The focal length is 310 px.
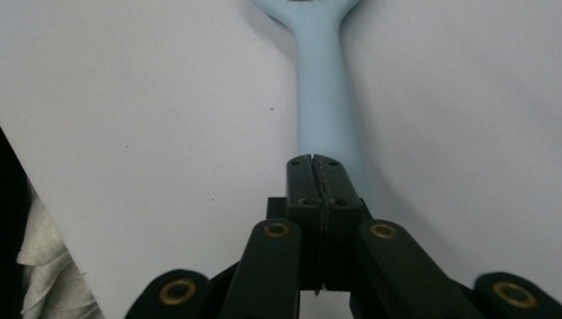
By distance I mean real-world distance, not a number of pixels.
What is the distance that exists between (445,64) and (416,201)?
0.220ft

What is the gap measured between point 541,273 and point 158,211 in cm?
16.5

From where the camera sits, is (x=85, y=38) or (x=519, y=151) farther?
(x=85, y=38)

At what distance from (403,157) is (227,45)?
10.6 centimetres

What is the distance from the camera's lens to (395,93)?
0.144 m

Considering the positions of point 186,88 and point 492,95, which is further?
point 186,88

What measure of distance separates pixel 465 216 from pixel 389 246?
8.4cm

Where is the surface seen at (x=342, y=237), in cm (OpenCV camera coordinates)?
(1.5, 1.9, 7.3)

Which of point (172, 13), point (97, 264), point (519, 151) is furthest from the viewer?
point (172, 13)

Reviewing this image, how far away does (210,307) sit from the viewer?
0.053m

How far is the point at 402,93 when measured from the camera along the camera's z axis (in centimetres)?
14.4

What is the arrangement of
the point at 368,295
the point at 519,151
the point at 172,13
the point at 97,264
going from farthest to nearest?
the point at 172,13, the point at 97,264, the point at 519,151, the point at 368,295

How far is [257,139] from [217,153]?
2.1 cm

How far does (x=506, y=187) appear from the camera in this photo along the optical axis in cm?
12.7

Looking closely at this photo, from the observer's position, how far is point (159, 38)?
17.2 cm

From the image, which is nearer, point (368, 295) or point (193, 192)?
point (368, 295)

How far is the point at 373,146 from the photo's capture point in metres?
0.140

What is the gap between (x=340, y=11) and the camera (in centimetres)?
14.8

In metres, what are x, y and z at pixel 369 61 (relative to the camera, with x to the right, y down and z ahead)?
(0.044, -0.048, 0.150)

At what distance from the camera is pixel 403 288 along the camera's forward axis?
5.1 centimetres

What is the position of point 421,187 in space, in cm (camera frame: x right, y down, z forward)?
(6.1, 1.2, 13.2)

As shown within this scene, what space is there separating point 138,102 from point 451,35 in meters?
0.163

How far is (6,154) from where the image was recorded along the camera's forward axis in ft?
0.700
